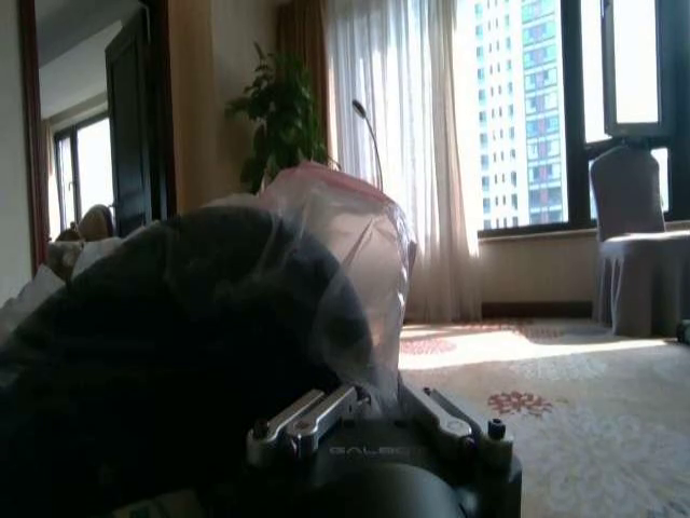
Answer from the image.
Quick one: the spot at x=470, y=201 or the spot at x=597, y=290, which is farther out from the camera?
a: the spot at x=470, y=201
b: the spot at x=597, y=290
a
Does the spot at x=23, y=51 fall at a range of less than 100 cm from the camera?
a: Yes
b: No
b
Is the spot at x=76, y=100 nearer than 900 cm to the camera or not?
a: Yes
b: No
a
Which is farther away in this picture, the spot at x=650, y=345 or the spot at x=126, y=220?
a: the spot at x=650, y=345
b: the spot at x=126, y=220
b
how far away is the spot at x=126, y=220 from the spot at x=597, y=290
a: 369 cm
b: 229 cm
a
